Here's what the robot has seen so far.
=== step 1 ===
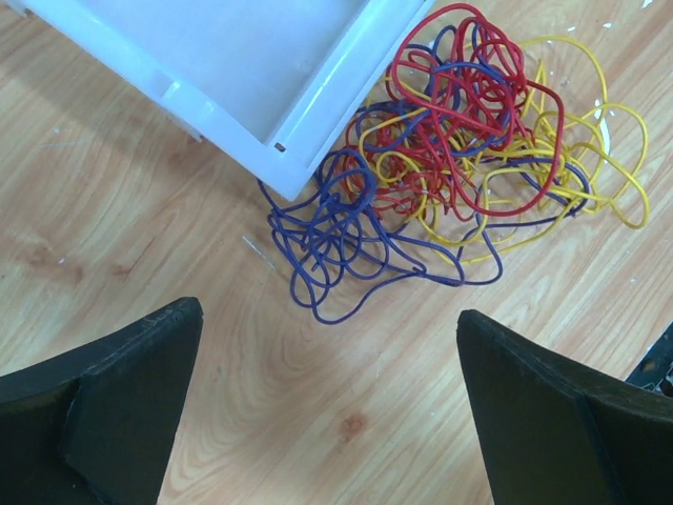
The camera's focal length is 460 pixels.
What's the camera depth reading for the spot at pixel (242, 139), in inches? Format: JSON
{"answer_in": 6.2}
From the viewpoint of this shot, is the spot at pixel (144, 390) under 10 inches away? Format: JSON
{"answer": true}
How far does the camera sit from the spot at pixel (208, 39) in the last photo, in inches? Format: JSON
{"answer_in": 8.2}
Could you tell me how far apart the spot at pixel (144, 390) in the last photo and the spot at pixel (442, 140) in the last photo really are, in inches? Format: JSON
{"answer_in": 5.6}
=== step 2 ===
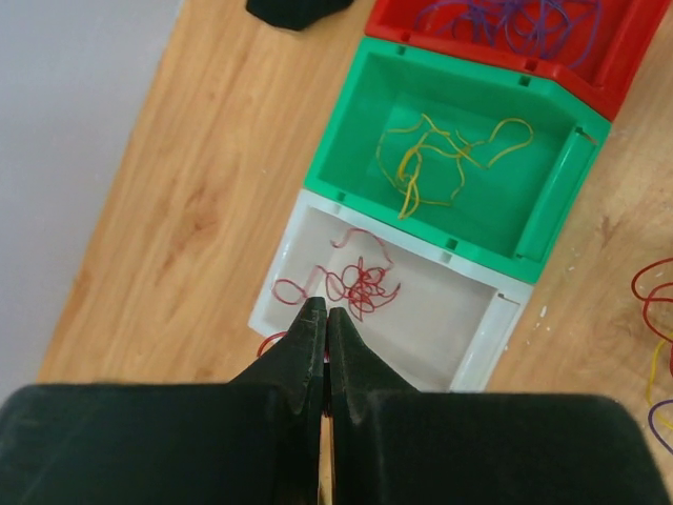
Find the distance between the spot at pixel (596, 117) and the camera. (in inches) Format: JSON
{"answer_in": 11.8}
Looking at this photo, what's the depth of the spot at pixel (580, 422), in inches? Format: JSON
{"answer_in": 1.3}
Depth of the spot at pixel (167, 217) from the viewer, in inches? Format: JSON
{"answer_in": 20.4}
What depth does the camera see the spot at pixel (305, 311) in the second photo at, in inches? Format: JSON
{"answer_in": 5.3}
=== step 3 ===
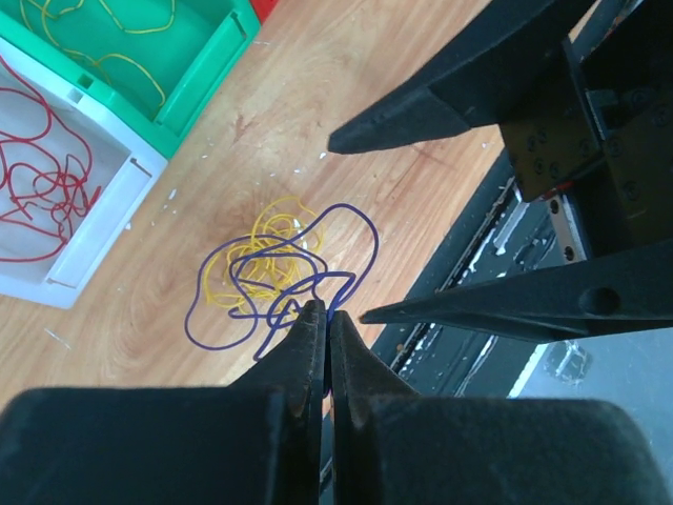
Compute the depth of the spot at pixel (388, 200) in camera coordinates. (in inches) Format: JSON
{"answer_in": 16.0}
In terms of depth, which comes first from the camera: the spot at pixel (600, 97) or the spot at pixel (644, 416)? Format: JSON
{"answer": "spot at pixel (600, 97)"}
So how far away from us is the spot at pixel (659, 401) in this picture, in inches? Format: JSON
{"answer_in": 21.0}
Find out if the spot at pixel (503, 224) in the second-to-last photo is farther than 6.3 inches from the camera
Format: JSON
{"answer": true}
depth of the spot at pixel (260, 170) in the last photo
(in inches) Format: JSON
{"answer_in": 14.5}
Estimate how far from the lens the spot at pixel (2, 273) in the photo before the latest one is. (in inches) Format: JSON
{"answer_in": 19.8}
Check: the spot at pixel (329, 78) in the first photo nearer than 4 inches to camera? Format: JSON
{"answer": false}
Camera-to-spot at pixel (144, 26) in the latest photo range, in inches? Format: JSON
{"answer_in": 13.0}
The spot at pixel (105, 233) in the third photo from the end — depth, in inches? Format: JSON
{"answer_in": 8.3}
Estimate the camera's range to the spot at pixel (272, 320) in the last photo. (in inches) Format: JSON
{"answer_in": 14.8}
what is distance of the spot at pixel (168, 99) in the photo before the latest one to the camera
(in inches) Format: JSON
{"answer_in": 20.6}
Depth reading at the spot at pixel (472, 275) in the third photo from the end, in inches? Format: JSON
{"answer_in": 9.6}
